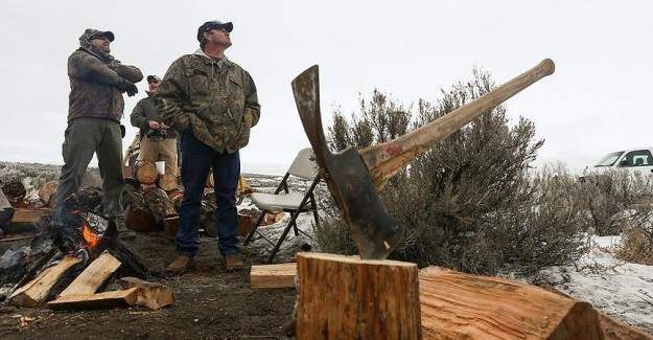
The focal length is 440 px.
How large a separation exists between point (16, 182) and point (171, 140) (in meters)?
2.22

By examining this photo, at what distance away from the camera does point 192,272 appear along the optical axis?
3.98 meters

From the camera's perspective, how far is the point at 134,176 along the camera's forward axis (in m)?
6.94

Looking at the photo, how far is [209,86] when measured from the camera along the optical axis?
389 cm

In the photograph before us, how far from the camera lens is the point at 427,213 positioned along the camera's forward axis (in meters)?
3.60

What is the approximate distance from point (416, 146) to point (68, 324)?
224cm

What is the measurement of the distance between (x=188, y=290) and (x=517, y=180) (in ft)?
9.80

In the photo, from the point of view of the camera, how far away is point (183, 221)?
3969 millimetres

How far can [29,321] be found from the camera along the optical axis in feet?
8.53

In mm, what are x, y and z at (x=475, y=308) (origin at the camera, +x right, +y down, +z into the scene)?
(611, 564, 1781)

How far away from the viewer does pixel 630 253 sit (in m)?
4.34

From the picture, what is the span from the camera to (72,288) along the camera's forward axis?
3049 millimetres

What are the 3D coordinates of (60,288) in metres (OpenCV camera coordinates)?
(-1.99, 0.88, 3.25)

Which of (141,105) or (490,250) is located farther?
(141,105)

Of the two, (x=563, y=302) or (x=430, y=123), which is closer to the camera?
(x=563, y=302)

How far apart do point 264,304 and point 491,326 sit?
179cm

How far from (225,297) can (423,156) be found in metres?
2.07

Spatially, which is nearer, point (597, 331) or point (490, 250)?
point (597, 331)

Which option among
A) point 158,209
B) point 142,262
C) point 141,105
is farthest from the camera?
point 141,105

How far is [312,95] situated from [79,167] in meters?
4.34

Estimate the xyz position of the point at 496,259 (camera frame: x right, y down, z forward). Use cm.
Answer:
(138, 73, 353)

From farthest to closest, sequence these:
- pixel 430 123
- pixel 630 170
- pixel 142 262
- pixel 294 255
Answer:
pixel 630 170 > pixel 294 255 > pixel 142 262 > pixel 430 123

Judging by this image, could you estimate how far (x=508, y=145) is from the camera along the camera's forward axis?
153 inches
